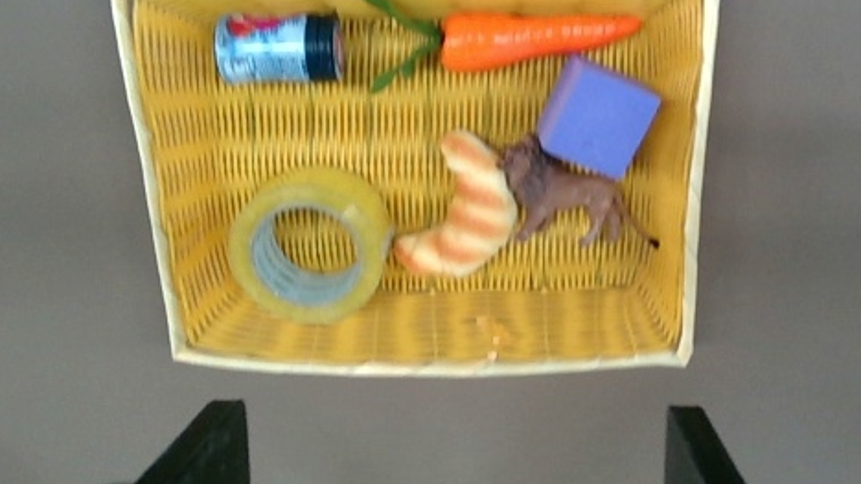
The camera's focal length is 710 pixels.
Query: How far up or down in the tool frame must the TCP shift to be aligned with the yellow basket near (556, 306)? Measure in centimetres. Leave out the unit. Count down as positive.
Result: 9.9
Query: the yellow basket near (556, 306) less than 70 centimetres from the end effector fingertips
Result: Yes.
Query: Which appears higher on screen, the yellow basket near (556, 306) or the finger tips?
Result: The yellow basket near (556, 306).
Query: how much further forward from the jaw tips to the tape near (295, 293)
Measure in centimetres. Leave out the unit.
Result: 37.6
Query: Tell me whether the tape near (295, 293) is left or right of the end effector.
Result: left
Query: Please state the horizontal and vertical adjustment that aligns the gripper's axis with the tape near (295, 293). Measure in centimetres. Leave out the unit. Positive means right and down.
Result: (-15.1, 8.4)
